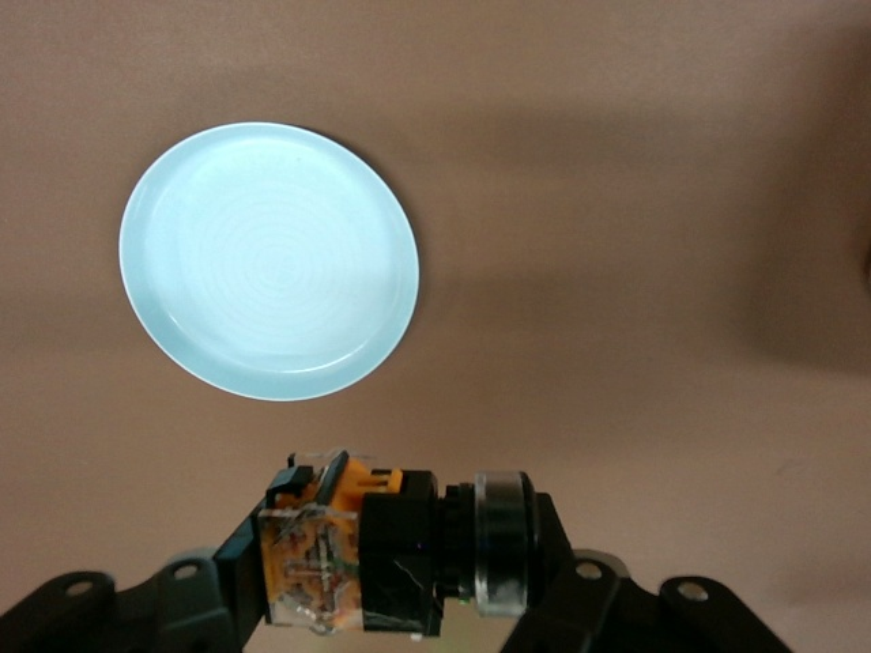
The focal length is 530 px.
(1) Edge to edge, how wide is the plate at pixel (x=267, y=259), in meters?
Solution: approximately 0.185 meters
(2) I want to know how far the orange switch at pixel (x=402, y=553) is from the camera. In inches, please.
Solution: approximately 4.6 inches
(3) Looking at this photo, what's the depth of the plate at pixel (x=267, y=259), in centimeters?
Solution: approximately 34.7 centimeters
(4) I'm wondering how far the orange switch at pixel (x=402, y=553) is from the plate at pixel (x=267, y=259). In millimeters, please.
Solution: approximately 271 millimeters
